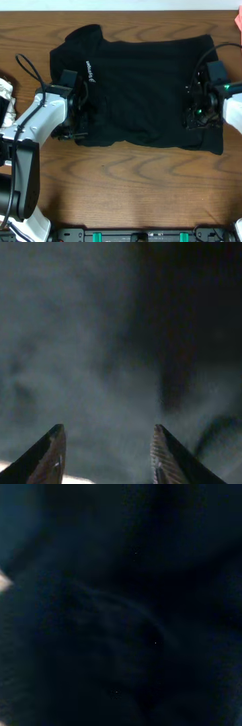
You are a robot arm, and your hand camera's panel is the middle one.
Operator: I need to point straight at the dark fabric near (97, 343). How much left/right, how much up/down? No need to be exact. Use a full sentence.
Robot: In the plane perpendicular to the gripper's axis, the tool must move to align with the dark fabric near (97, 343) by 7 millimeters left and 27 millimeters up.
Operator: How far past the fingertips, in the pointing direction, is the dark fabric near (97, 343)? No need to be exact. Use a full sentence.
Robot: The remaining forward travel before the fingers are even with the dark fabric near (97, 343) is 51 millimeters.
